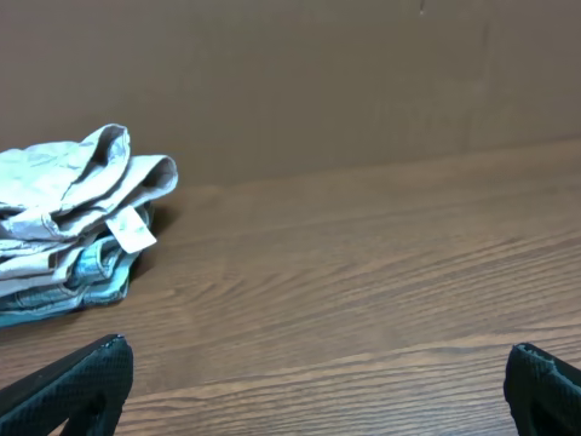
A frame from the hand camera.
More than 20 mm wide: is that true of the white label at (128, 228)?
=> yes
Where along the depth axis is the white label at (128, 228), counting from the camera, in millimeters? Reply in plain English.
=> That's 403 mm.
